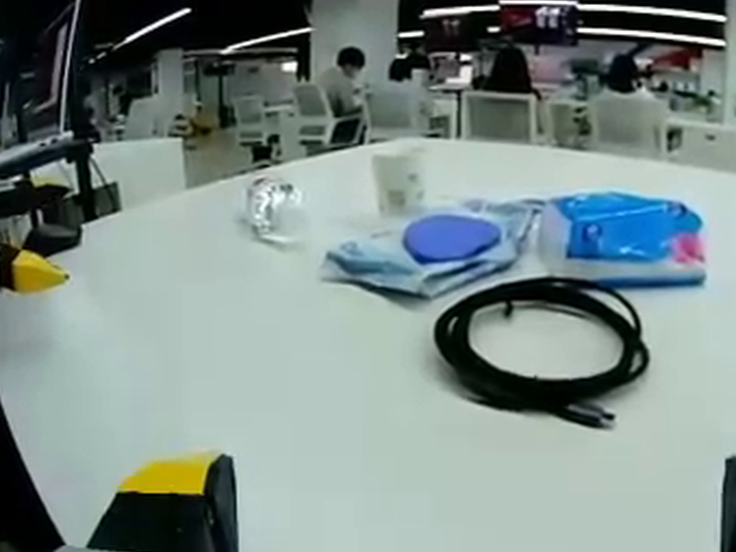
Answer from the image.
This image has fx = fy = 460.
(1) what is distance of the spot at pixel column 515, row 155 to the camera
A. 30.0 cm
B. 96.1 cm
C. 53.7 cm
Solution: B
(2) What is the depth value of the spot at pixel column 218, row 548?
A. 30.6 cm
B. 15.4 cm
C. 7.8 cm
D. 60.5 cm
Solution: C
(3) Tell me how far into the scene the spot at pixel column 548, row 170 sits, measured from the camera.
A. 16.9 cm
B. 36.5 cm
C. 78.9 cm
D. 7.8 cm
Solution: C
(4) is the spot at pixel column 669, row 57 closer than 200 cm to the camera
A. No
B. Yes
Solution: A
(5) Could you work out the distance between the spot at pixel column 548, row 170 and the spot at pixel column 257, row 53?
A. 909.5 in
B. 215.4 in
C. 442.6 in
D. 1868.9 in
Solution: B
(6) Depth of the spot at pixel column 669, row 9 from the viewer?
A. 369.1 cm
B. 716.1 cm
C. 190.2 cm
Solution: A
